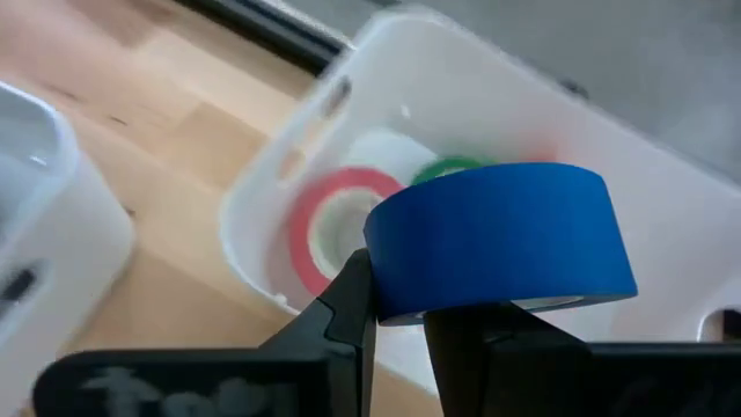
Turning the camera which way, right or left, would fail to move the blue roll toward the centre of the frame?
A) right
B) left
B
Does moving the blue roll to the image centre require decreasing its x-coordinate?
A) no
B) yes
B
